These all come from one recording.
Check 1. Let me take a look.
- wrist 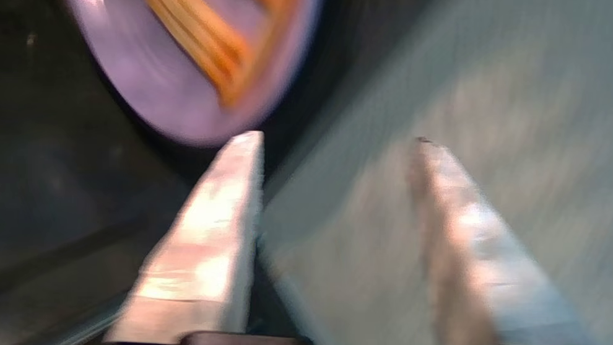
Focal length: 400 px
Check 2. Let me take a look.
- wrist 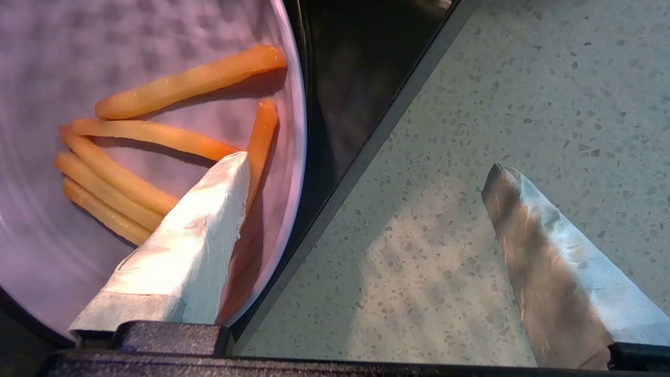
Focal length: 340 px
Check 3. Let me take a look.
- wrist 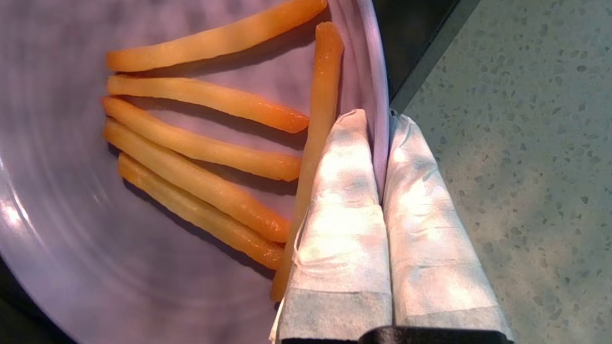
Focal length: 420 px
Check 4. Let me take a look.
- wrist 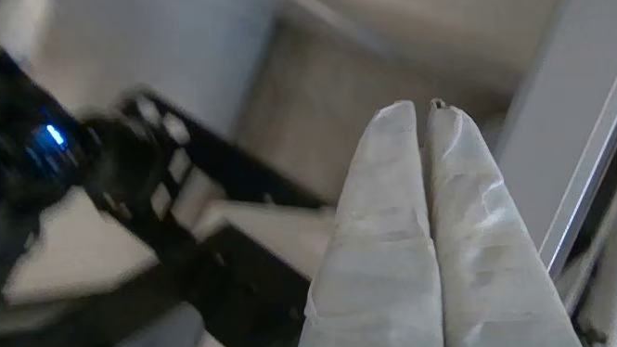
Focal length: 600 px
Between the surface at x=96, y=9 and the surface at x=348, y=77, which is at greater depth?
The surface at x=348, y=77
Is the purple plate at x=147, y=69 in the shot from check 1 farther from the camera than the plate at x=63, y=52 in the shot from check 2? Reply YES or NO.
YES
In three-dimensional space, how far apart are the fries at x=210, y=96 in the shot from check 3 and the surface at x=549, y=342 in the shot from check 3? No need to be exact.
7 inches
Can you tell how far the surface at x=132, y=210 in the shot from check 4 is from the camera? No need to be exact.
26 inches
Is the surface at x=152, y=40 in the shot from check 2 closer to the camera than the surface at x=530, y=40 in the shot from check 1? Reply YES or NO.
YES
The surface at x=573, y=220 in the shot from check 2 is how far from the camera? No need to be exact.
6 inches
